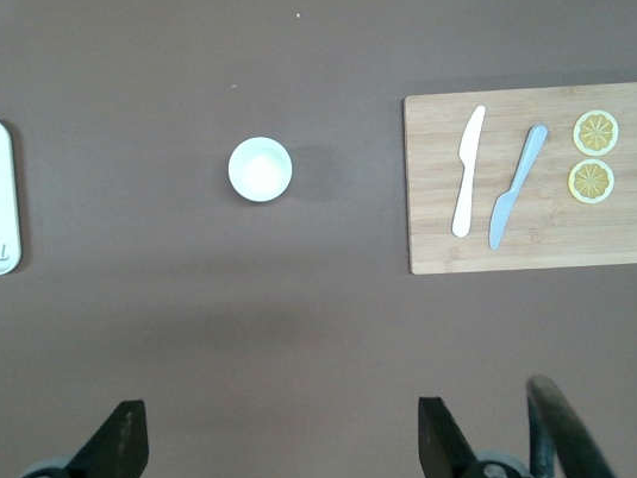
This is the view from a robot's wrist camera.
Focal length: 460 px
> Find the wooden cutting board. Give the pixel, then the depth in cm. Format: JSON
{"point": [530, 177], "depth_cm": 61.3}
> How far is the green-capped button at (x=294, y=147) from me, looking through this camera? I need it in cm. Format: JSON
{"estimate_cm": null}
